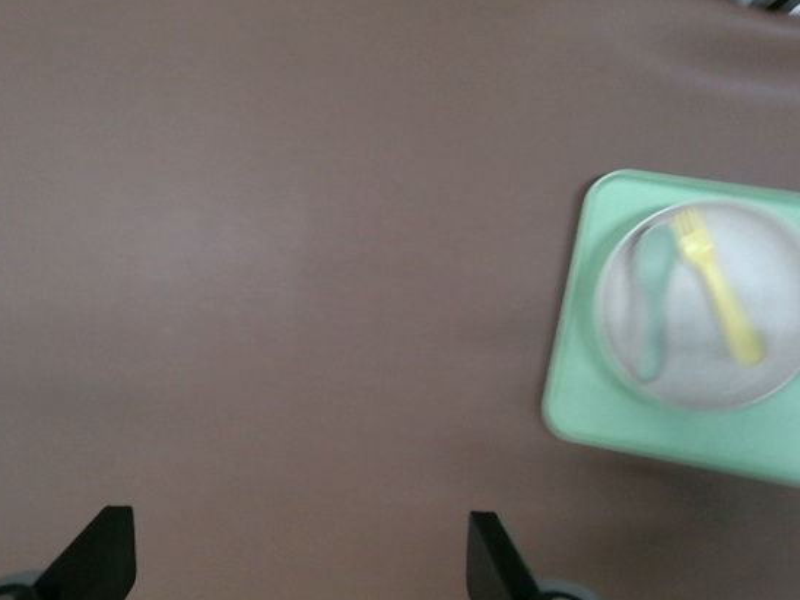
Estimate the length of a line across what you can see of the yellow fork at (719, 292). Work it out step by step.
Physical size ≈ 16.0 cm
Edge pixels: (679, 211), (755, 363)
Size in the image = sqrt((755 - 679)^2 + (363 - 211)^2) = 170 px
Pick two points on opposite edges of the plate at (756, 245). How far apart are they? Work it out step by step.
Physical size ≈ 19.8 cm
Edge pixels: (697, 202), (697, 409)
Size in the image = 409 - 202 = 207 px
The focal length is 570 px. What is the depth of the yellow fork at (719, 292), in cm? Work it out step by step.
Depth = focal length * physical size / size in the image = 570 * 16.0 / 170 = 53.6 cm
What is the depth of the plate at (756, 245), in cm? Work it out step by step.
Depth = focal length * physical size / size in the image = 570 * 19.8 / 207 = 54.5 cm
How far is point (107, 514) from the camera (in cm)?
14.2
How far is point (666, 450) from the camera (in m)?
0.551
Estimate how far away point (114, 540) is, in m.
0.137
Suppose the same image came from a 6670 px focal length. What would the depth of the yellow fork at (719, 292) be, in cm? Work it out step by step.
Depth = focal length * physical size / size in the image = 6670 * 16.0 / 170 = 627.8 cm
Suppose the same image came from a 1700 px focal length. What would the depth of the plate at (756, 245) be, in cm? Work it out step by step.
Depth = focal length * physical size / size in the image = 1700 * 19.8 / 207 = 162.6 cm
